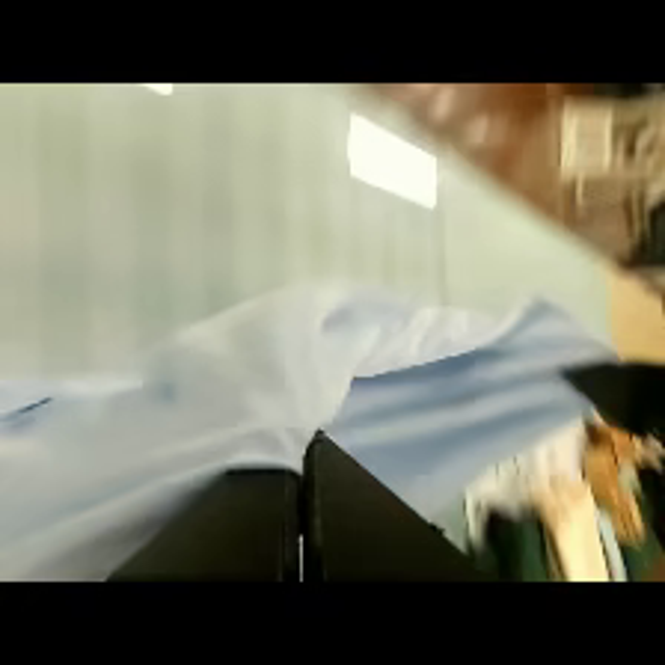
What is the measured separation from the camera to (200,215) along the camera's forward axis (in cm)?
58.8

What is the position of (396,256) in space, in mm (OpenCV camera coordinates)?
(102, -104, 846)

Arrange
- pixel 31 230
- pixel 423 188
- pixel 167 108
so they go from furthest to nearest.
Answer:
pixel 423 188, pixel 167 108, pixel 31 230

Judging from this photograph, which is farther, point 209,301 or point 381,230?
point 381,230

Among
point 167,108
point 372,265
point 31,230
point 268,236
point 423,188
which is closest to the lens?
point 31,230

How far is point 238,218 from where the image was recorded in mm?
628

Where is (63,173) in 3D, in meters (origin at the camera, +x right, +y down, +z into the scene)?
(-0.165, -0.114, 0.477)

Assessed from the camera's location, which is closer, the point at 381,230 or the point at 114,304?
the point at 114,304

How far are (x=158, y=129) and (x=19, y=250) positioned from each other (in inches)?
6.46

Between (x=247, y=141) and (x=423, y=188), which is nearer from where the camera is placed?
(x=247, y=141)

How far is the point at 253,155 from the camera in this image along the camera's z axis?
0.653 m

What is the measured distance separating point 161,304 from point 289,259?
166mm

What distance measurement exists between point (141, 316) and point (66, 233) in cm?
8.5

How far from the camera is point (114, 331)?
1.687ft

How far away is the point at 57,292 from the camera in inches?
18.72

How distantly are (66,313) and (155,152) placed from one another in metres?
0.151

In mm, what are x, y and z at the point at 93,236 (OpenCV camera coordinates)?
(-152, -76, 500)

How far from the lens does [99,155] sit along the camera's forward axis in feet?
1.648

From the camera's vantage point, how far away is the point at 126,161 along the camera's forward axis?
1.715ft

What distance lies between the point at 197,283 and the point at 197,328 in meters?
0.039

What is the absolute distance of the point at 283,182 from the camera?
688mm

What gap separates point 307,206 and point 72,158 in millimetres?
280

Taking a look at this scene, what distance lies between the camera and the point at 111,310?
0.512m
